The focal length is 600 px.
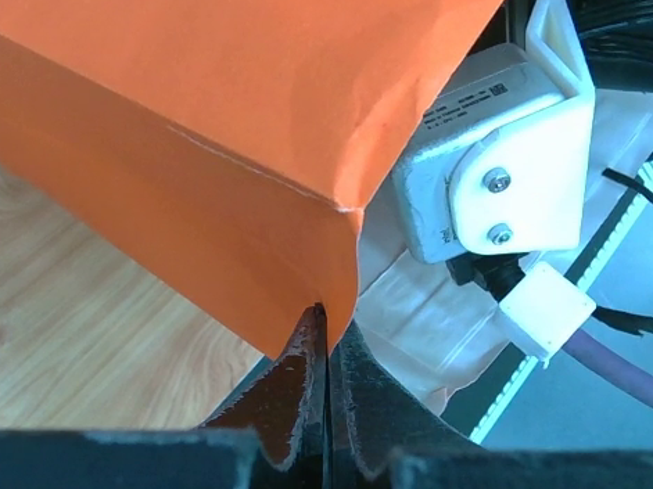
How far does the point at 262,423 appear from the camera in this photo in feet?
0.258

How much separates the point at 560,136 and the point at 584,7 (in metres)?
0.062

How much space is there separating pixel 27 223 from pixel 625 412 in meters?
0.468

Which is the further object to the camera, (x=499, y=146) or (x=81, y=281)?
(x=81, y=281)

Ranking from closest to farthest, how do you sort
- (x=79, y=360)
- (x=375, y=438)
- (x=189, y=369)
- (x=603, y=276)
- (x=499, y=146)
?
(x=375, y=438) < (x=499, y=146) < (x=79, y=360) < (x=189, y=369) < (x=603, y=276)

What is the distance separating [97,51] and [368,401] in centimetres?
8.9

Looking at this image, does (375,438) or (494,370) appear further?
(494,370)

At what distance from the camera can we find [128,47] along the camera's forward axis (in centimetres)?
12.0

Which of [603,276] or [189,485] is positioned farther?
[603,276]

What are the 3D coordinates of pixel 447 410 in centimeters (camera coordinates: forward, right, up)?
(41.3, 8.3, -11.5)

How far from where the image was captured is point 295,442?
0.071m

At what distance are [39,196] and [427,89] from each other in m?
0.274

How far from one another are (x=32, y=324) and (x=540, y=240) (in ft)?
0.866

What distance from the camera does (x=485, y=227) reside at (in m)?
0.141

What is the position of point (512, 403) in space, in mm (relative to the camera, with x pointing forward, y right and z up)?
(439, 137, -118)

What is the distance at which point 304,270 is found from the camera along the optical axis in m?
0.125

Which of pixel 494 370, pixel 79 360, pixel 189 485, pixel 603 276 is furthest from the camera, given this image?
pixel 603 276

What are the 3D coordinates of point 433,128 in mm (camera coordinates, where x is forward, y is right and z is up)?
(132, 23, 26)

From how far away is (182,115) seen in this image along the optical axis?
11.0 cm

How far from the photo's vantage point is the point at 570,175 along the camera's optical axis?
0.452ft

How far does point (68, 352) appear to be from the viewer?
1.037ft

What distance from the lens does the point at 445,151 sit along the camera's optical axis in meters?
0.129
